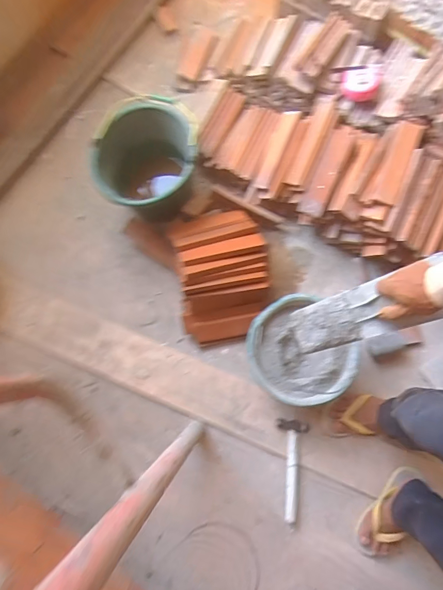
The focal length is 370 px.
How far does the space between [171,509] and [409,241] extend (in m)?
0.952

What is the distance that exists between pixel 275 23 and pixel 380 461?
128.6 cm

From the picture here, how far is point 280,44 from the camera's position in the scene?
1.099 metres

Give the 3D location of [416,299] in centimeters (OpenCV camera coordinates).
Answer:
(30.9, 0.8, 58.4)

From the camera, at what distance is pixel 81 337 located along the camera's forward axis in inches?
43.20

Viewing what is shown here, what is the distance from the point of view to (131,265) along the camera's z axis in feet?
3.810

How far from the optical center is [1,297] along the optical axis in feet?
3.632

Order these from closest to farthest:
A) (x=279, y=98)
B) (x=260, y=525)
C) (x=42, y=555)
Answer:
1. (x=42, y=555)
2. (x=260, y=525)
3. (x=279, y=98)

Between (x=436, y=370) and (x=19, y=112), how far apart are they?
1478mm

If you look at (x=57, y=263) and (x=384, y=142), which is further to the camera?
(x=57, y=263)

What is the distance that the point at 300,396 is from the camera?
2.970 ft

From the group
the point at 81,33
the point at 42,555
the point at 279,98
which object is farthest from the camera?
the point at 81,33

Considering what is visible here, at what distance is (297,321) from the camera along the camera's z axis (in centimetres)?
73.4

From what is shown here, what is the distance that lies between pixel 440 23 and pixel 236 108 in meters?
0.609

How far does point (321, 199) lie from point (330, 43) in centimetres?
43.8

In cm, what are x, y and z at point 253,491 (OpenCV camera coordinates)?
(8.8, 53.6, 100.6)

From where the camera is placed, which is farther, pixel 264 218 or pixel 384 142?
pixel 264 218

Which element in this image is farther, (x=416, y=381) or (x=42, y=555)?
(x=416, y=381)

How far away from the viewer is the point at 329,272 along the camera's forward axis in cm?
113.5

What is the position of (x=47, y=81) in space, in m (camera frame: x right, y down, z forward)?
(-0.565, -0.694, 1.202)

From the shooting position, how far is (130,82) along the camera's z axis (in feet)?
4.186

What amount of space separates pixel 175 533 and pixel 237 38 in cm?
150.7

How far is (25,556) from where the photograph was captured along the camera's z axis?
836 mm
